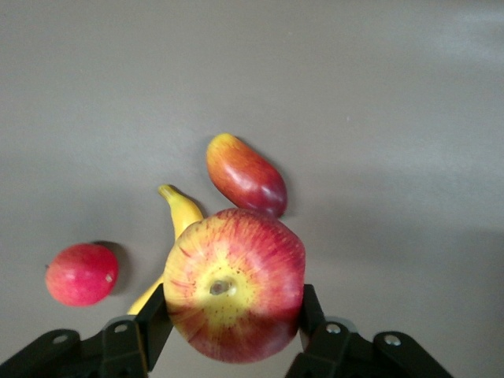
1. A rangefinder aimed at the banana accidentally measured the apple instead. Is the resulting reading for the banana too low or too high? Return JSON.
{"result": "too low"}
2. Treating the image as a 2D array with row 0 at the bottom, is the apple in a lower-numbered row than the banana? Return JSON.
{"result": "yes"}
